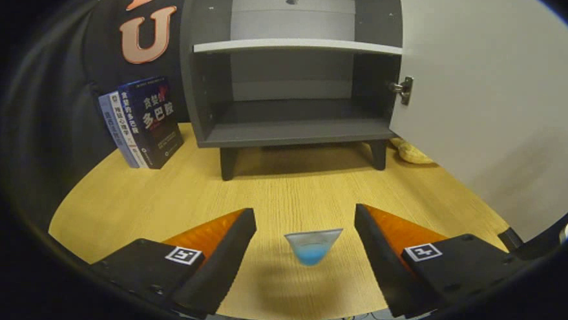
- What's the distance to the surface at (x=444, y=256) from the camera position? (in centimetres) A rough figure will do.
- Estimated at 6 centimetres.
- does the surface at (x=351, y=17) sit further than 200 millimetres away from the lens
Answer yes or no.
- yes
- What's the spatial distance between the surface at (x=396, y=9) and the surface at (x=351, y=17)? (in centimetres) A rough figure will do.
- About 22 centimetres, straight-line.
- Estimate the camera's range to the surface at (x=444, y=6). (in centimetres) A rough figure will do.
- It's 16 centimetres away.
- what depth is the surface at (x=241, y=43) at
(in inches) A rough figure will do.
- The depth is 13 inches.
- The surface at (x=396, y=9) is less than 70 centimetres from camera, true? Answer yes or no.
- yes
